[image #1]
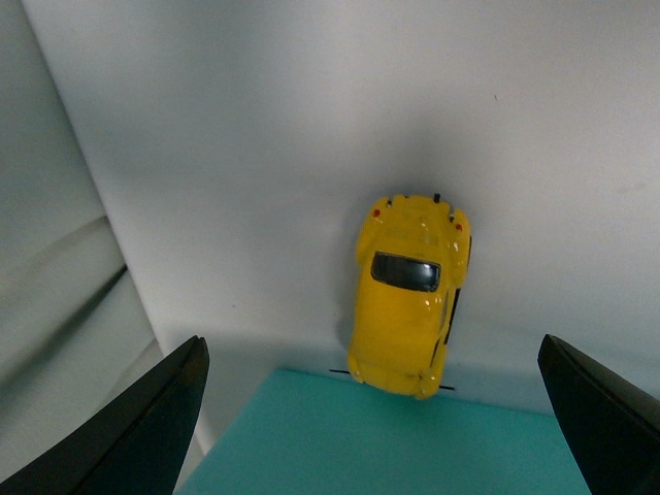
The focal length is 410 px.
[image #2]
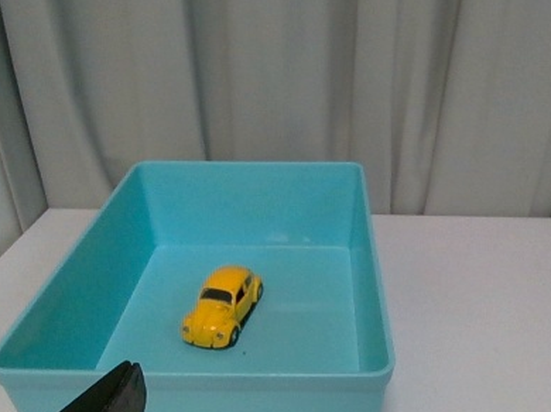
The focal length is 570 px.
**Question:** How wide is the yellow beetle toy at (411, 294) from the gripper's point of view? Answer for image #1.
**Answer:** 41 mm

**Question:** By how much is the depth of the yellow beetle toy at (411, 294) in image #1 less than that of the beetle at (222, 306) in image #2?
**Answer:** 314 mm

